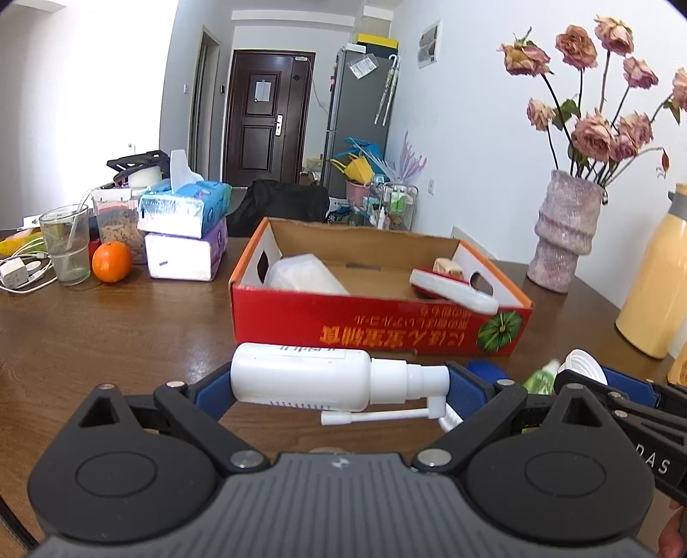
In the comparison between the spot at x=308, y=422 and the spot at x=273, y=250, the closer to the camera is the spot at x=308, y=422.
In the comparison between the white spray bottle at x=317, y=377 and the spot at x=99, y=227, the closer to the camera is the white spray bottle at x=317, y=377.
In the comparison between the spot at x=107, y=178 and the spot at x=476, y=222, the closer to the camera is the spot at x=476, y=222.
